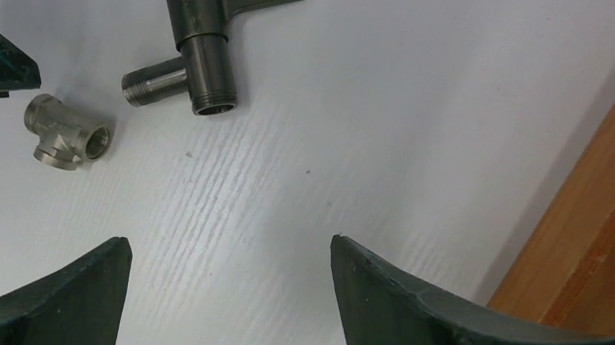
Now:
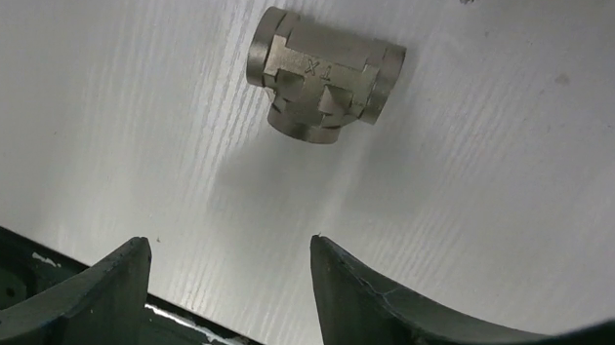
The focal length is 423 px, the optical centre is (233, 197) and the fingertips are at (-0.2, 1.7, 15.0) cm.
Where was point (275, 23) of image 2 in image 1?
[42, 100]
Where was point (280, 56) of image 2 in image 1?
[38, 116]
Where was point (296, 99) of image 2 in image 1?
[45, 140]
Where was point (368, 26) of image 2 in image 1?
[85, 108]
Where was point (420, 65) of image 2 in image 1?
[115, 134]
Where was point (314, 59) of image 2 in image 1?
[54, 121]
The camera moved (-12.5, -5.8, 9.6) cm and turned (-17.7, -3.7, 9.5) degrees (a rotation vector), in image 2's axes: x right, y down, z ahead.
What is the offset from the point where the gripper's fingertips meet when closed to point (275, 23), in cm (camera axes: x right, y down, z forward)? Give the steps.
Match in image 1: (42, 100)
Lens distortion: small
Corrected for the turn = (42, 100) rotated by (17.7, 3.7, -9.5) degrees = (28, -11)
Shift in x = 28 - 275 = -247 px
Pixels from centre = 28 - 233 = -205 px
Depth = (focal length · move right - pixels from centre · move ahead) / shift = (423 · (-12.5) - (-205) · 9.6) / (-247) = (-5287.5 - (-1968)) / (-247) = -3319.5 / (-247) = 13.4 cm
Right of the camera = (x - centre x) · depth / focal length = (275 - 233) · 13.4 / 423 = 1.3 cm
Down from the camera = (y - centre y) · depth / focal length = (23 - 197) · 13.4 / 423 = -5.5 cm
Offset = (right, down, depth) - fingertips = (1.3, -5.5, 13.4) - (-0.2, 1.7, 15.0) = (1.5, -7.2, -1.6) cm
Between the fingers? no
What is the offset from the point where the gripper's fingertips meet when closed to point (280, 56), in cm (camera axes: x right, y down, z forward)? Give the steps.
Match in image 1: (38, 116)
Lens distortion: small
Corrected for the turn = (38, 116) rotated by (17.7, 3.7, -9.5) degrees = (30, 8)
Shift in x = 30 - 280 = -250 px
Pixels from centre = 30 - 233 = -203 px
Depth = (focal length · move right - pixels from centre · move ahead) / shift = (423 · (-12.5) - (-203) · 9.6) / (-250) = (-5287.5 - (-1948.8)) / (-250) = -3338.7 / (-250) = 13.4 cm
Right of the camera = (x - centre x) · depth / focal length = (280 - 233) · 13.4 / 423 = 1.5 cm
Down from the camera = (y - centre y) · depth / focal length = (56 - 197) · 13.4 / 423 = -4.5 cm
Offset = (right, down, depth) - fingertips = (1.5, -4.5, 13.4) - (-0.2, 1.7, 15.0) = (1.7, -6.2, -1.6) cm
Between the fingers? no
